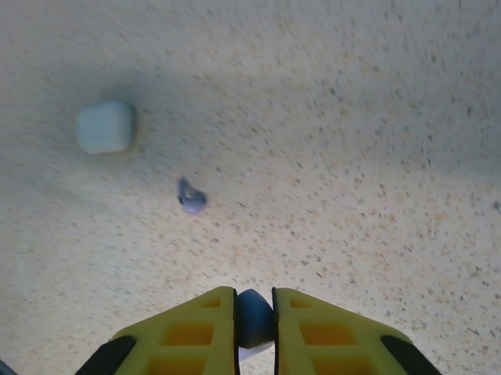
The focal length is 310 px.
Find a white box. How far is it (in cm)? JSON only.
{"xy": [105, 124], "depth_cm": 26.3}
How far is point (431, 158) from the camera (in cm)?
17.2
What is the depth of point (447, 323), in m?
0.167
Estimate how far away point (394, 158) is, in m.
0.181
